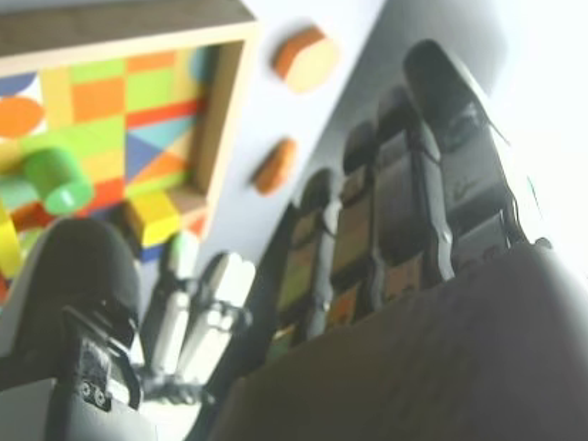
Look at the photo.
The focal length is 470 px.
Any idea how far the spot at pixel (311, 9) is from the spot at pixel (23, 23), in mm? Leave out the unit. 181
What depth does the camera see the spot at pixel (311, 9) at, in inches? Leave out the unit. 12.9
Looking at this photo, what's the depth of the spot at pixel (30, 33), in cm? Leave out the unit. 21.2
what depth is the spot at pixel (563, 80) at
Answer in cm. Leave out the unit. 38.9
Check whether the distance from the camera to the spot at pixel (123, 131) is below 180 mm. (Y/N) N.
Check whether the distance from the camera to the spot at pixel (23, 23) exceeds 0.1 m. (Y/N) Y.
